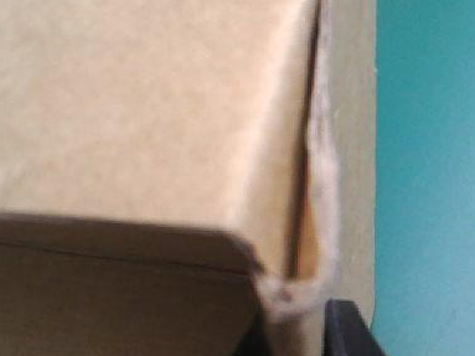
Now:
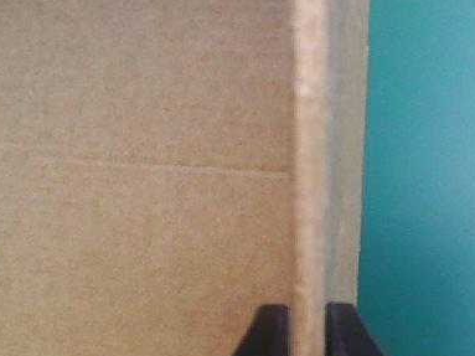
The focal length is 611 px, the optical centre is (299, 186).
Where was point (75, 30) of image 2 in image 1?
out of view
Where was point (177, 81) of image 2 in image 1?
out of view
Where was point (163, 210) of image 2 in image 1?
out of view
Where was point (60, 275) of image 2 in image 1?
out of view
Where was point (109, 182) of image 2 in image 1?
out of view
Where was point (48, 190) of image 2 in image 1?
out of view
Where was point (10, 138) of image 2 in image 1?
out of view
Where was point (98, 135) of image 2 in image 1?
out of view
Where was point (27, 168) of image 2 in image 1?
out of view
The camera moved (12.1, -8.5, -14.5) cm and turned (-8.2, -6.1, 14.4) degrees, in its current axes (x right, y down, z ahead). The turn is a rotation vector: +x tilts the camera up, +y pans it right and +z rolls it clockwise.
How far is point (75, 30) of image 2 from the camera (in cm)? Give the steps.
In image 1: out of view, so can't triangulate
Depth ≈ 17.6 cm
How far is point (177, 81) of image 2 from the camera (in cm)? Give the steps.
In image 1: out of view, so can't triangulate
Depth ≈ 17.6 cm
